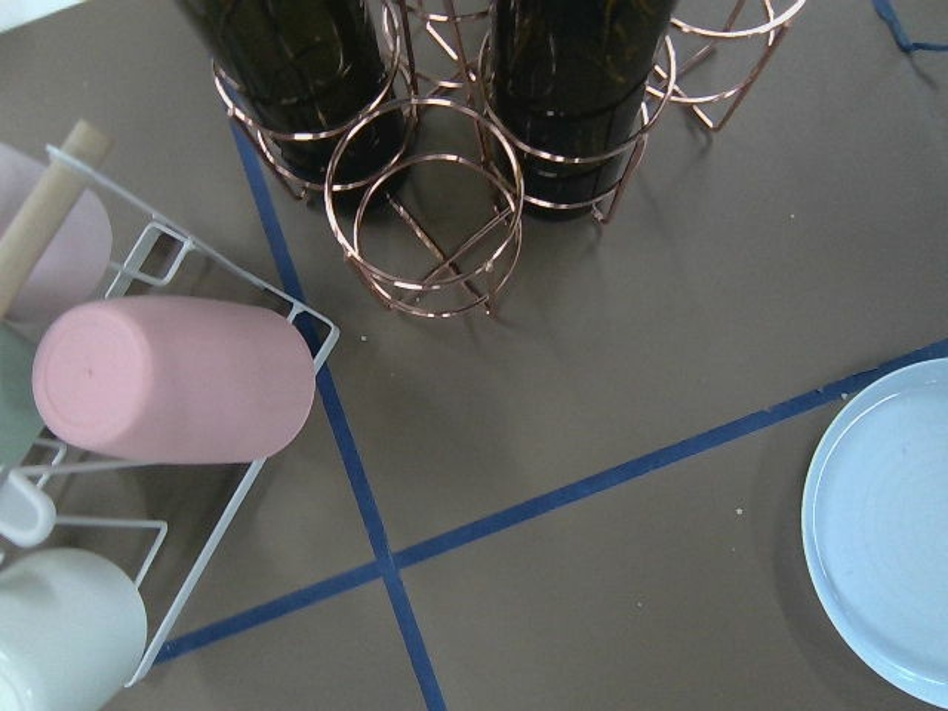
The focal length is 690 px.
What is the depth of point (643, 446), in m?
0.394
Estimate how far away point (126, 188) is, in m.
0.427
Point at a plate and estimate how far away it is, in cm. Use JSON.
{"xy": [877, 480], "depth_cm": 38.3}
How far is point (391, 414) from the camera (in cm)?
40.2
